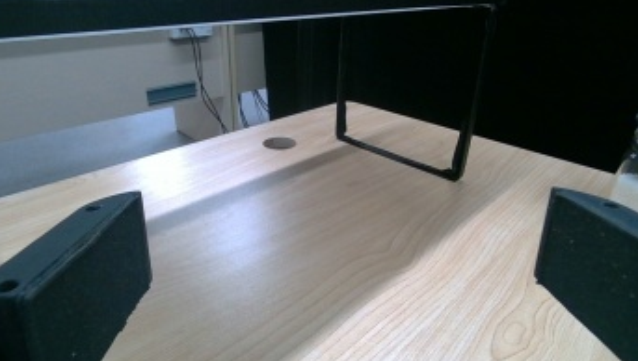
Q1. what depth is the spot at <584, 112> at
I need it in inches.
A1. 42.0 inches

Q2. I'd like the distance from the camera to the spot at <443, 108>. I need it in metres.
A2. 1.355 metres

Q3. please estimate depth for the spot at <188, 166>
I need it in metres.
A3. 0.661 metres

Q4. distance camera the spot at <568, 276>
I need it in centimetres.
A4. 9.2 centimetres

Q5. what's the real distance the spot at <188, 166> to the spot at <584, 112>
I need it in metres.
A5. 0.999 metres

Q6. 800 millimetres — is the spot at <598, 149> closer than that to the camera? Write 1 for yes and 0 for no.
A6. 0

